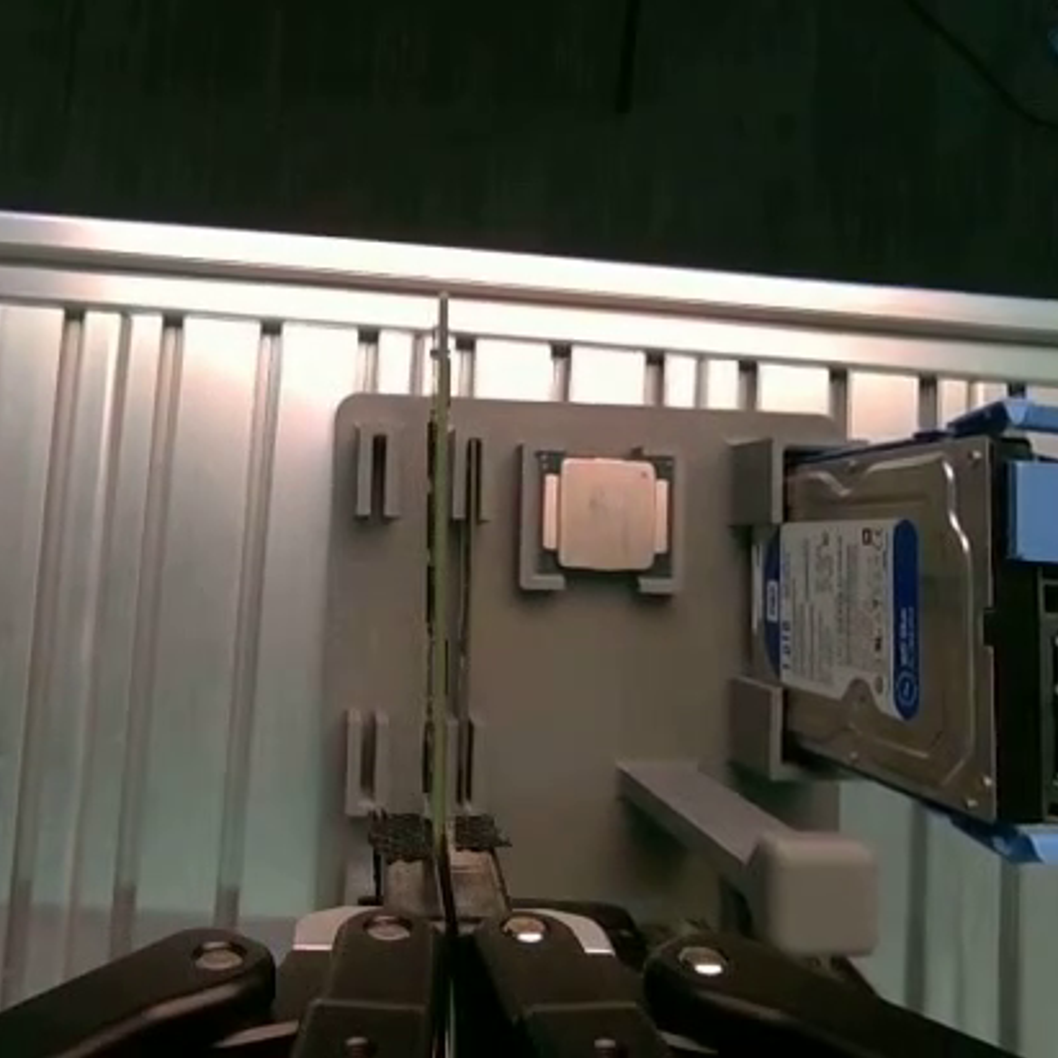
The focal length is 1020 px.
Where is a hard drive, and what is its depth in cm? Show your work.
Position in the image: (912, 616)
Endpoints: (910, 794), (920, 442)
Span in pixels = √((920 − 910)² + (794 − 442)²) = 352 px
Real span ≈ 10.1 cm
Distance = focal length × real span / span in pixels = 1020 × 10.1 / 352 = 29.3 cm
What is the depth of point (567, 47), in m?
1.31
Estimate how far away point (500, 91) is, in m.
1.30
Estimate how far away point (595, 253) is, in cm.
128.1
